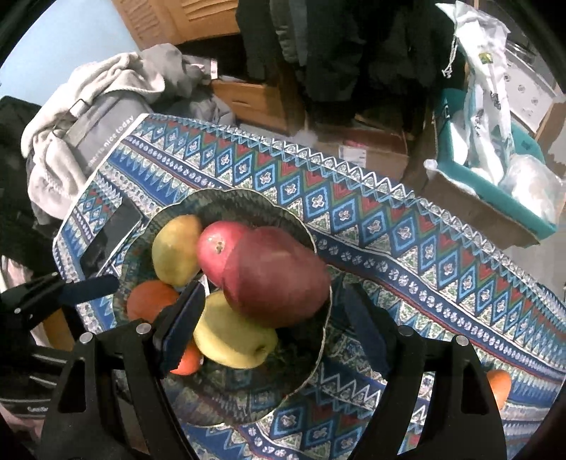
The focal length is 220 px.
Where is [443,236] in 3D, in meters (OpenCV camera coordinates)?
(0.181, 0.009, 0.182)

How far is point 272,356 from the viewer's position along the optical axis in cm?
18.7

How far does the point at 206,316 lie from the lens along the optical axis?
0.164 m

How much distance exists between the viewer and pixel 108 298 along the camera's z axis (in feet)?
0.823

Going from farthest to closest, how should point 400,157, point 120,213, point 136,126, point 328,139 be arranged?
point 328,139 > point 400,157 > point 136,126 > point 120,213

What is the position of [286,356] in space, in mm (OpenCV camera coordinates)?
(12, 120, 182)

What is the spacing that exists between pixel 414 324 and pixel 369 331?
136mm

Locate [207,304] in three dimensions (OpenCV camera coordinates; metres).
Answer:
(-0.056, 0.064, 0.171)

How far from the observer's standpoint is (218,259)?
0.189m

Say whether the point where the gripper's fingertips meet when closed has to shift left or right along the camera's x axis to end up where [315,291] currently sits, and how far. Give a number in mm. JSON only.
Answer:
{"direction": "right", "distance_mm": 24}

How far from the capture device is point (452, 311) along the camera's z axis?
0.162 metres

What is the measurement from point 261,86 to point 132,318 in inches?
28.05

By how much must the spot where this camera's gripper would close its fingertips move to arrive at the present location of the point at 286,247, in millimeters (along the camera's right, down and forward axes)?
(7, -25, 5)

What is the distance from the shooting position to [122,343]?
2.32 inches

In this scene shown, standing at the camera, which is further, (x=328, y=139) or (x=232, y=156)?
(x=328, y=139)

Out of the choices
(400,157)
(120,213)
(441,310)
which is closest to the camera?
(441,310)

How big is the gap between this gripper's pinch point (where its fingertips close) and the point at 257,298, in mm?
12

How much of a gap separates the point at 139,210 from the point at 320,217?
0.284 meters

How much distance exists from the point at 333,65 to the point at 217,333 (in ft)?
1.450

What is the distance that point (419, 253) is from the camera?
0.179 metres

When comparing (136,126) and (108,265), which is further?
(136,126)

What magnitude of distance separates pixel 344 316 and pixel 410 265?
0.080m

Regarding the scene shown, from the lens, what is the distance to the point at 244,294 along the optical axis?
0.422 feet

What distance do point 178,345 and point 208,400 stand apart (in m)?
0.176

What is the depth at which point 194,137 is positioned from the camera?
0.320 metres

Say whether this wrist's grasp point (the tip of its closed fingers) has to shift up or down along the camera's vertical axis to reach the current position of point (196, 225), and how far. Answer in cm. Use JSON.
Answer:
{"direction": "up", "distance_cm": 4.0}

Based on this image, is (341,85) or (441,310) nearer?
(441,310)
